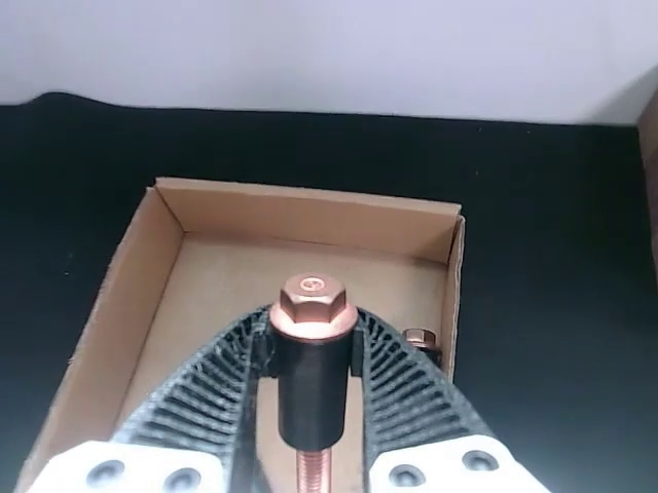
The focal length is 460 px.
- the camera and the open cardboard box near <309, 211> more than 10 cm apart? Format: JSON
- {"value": true}
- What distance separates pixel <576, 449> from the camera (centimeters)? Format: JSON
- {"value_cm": 19.9}
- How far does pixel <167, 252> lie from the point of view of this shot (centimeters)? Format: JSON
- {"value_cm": 26.0}
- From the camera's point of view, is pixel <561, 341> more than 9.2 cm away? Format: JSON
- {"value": true}
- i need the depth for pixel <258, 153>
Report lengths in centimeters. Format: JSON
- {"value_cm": 30.8}
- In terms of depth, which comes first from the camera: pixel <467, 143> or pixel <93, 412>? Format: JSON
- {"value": "pixel <93, 412>"}
